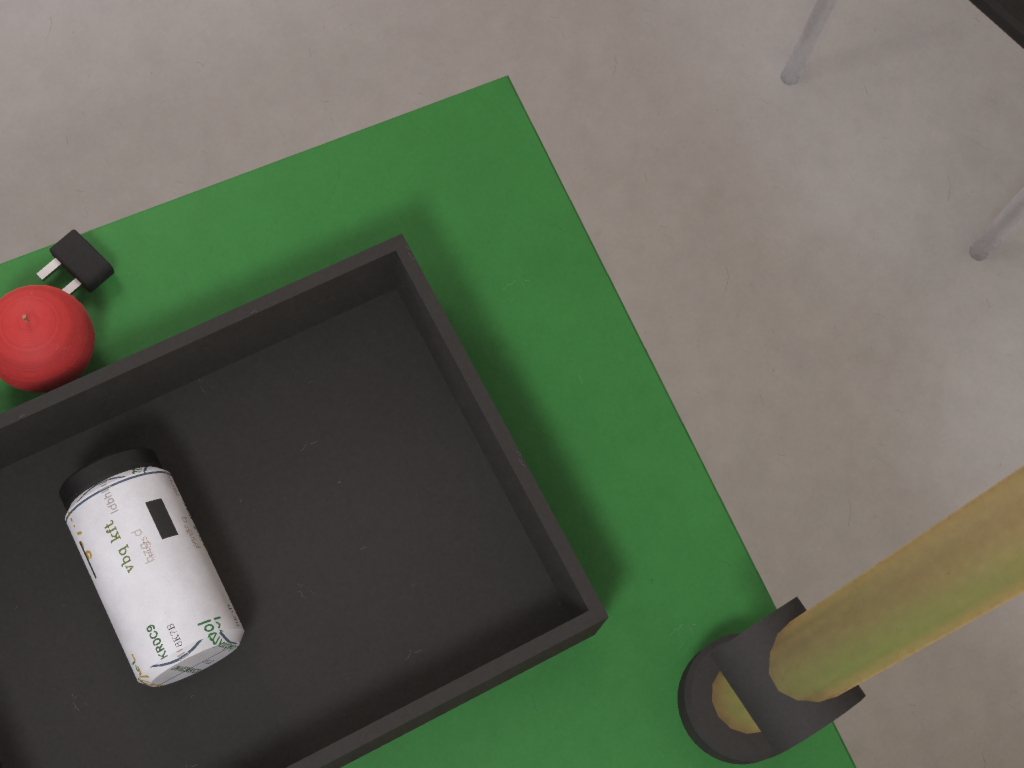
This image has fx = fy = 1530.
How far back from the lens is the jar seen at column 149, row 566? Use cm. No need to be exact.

Maybe 98 cm.

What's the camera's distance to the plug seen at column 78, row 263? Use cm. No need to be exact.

110 cm or so.

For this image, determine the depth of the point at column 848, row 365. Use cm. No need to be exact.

The camera is 215 cm from the point at column 848, row 365.

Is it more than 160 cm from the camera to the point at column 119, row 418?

nope

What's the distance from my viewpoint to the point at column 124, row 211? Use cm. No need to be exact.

It's 214 cm away.

